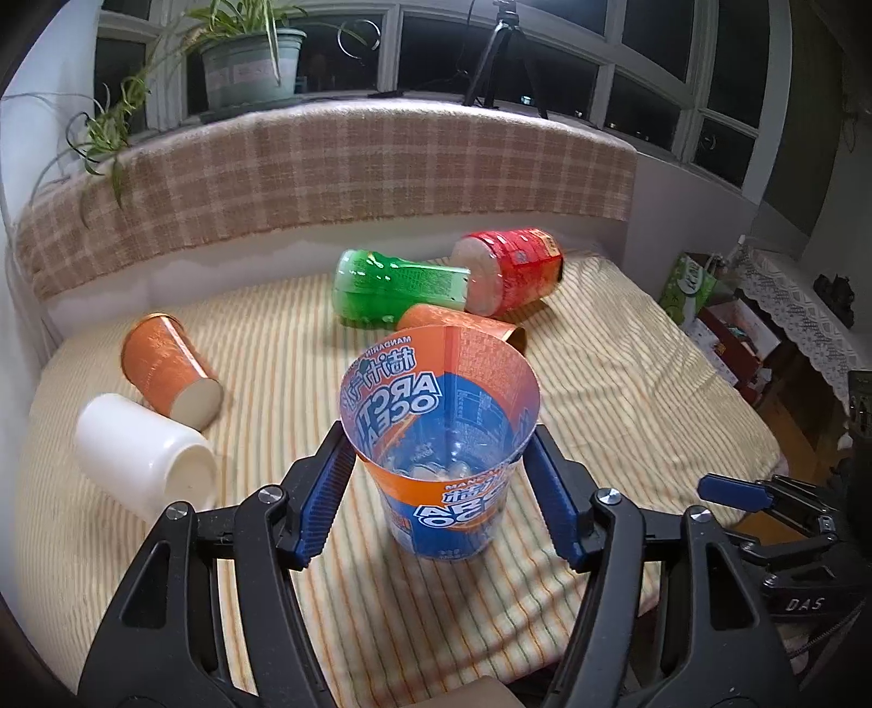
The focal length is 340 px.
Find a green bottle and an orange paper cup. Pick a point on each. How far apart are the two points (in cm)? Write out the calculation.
Green bottle: pixel (393, 289), depth ≈ 27.7 cm
Orange paper cup: pixel (169, 371), depth ≈ 17.9 cm
Difference across the image ≈ 16.4 cm
Depth difference = 27.7 - 17.9 = 9.8 cm
Total distance = √(difference across the image² + depth difference²) = √(16.4² + 9.8²) = 19.1 cm
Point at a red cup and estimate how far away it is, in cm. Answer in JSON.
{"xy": [507, 273], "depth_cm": 28.3}
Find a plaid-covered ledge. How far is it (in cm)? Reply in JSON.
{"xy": [327, 175], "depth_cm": 30.5}
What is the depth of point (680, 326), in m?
0.650
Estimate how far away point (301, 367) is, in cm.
26.7
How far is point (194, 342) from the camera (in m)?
0.273
